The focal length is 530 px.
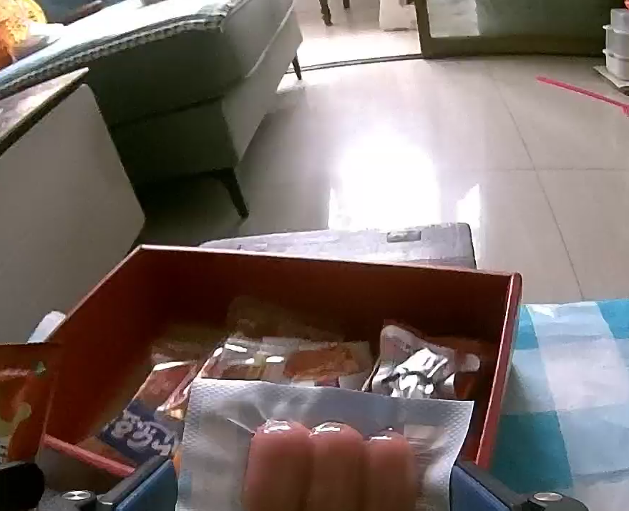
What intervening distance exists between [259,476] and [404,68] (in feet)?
5.538

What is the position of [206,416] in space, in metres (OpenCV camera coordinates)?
(-0.030, 0.043, 0.139)

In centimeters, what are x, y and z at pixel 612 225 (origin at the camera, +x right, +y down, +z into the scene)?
(51.8, -7.0, 83.4)

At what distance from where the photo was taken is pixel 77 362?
33.9 cm

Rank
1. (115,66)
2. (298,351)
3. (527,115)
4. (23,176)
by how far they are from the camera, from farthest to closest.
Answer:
(527,115), (115,66), (23,176), (298,351)

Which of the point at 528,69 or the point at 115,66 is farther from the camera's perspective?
the point at 528,69

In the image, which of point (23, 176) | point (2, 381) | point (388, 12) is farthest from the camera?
point (388, 12)

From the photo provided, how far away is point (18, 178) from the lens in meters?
0.580

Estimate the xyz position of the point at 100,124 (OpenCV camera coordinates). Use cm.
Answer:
(-32.4, -21.0, 76.0)

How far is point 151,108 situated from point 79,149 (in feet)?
0.662

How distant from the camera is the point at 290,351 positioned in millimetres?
328

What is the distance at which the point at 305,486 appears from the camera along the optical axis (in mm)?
121

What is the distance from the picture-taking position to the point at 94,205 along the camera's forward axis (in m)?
0.743

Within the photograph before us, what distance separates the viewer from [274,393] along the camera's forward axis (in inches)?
5.60

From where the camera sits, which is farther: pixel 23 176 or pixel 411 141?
pixel 411 141

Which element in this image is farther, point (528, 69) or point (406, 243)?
point (528, 69)

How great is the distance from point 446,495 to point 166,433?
0.714 feet

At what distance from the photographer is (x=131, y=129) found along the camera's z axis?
0.904 meters

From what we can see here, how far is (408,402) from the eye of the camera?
0.457 ft

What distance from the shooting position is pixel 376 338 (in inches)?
13.59

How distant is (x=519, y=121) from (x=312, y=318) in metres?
1.057

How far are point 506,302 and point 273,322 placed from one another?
0.156 m

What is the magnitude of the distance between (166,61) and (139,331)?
58.1 centimetres
